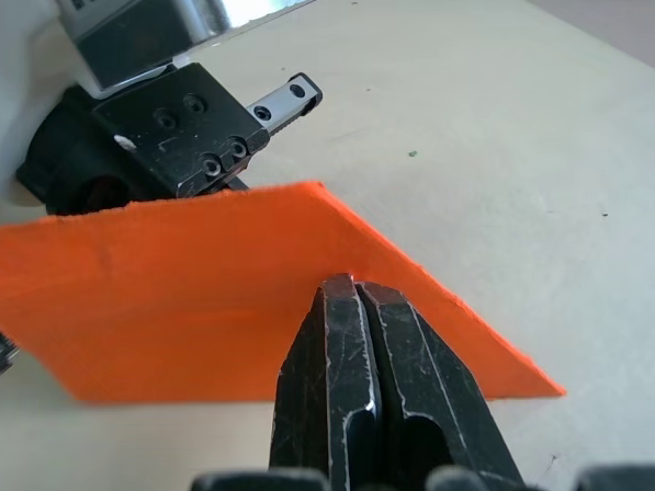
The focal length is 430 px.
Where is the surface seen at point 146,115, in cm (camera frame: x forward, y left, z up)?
(11.3, 4.8, 3.5)

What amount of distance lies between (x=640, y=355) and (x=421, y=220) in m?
0.09

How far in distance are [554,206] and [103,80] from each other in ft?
0.56

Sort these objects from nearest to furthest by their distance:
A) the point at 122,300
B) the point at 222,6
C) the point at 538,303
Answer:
the point at 222,6 < the point at 122,300 < the point at 538,303

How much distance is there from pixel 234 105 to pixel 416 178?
0.09 metres

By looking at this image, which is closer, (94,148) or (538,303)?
(94,148)

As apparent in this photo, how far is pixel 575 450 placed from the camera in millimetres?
125

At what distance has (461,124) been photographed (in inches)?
8.39

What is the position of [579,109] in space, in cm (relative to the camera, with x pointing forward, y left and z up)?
(21.8, -13.0, 7.0)

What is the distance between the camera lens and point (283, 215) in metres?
0.10

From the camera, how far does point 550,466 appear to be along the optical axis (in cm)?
12.3

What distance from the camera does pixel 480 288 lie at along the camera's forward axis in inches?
6.23

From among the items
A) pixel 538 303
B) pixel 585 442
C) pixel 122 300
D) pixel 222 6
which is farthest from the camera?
pixel 538 303

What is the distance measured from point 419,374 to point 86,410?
117 mm

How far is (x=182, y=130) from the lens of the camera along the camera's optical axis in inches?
4.61

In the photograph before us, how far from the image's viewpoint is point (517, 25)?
27.0 centimetres

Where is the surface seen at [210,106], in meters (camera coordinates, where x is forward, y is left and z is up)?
(0.124, 0.034, 0.040)

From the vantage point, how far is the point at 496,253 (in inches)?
6.57

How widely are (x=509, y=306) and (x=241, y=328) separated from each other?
98 mm

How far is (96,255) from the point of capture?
9.9 cm

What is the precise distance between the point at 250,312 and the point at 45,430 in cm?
8.3

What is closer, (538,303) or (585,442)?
(585,442)

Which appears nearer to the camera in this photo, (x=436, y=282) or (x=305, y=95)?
(x=436, y=282)
